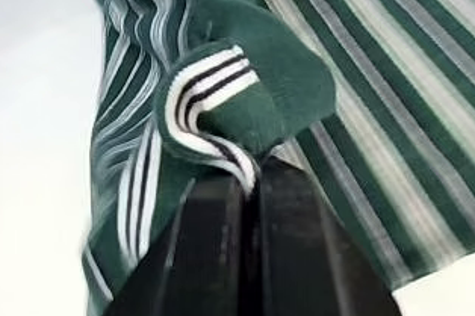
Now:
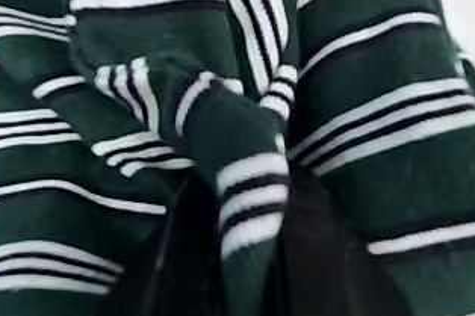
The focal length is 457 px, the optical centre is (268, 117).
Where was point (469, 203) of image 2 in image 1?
moved
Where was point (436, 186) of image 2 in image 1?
moved
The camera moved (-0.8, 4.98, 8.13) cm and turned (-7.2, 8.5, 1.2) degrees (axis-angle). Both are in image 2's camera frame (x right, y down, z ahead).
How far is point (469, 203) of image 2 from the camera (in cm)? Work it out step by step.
In image 1: it moved, so can't triangulate
Depth ≈ 7.9 cm
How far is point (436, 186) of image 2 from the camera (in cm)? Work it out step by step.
In image 1: it moved, so can't triangulate
Depth ≈ 8.2 cm
